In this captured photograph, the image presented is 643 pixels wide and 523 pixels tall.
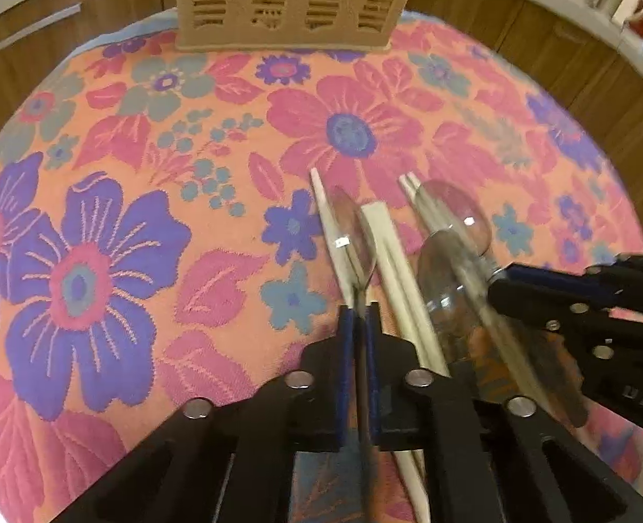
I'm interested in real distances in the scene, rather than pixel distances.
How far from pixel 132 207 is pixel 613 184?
1.351 feet

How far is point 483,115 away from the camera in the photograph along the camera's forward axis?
22.4 centimetres

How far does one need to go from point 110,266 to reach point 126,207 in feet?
0.102

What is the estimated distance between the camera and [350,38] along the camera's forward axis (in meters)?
0.219

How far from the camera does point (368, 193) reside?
169 millimetres

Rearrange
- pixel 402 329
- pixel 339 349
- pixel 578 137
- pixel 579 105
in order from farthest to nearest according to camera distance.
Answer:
1. pixel 579 105
2. pixel 578 137
3. pixel 402 329
4. pixel 339 349

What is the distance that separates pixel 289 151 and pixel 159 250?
0.087 m

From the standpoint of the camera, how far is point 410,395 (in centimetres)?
7.6

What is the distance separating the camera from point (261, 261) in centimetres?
14.4

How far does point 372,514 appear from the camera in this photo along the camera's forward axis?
10.5 centimetres

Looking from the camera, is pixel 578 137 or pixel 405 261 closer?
pixel 405 261

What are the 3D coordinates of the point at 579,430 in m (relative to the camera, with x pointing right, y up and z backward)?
(0.142, -0.102, -0.125)

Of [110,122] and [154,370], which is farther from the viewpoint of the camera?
[110,122]

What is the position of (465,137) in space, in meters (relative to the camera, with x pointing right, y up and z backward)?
(0.102, 0.088, -0.205)

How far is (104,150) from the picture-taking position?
153 mm

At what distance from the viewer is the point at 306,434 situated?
0.227 ft

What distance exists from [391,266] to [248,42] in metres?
0.199

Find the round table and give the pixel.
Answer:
(68, 201)
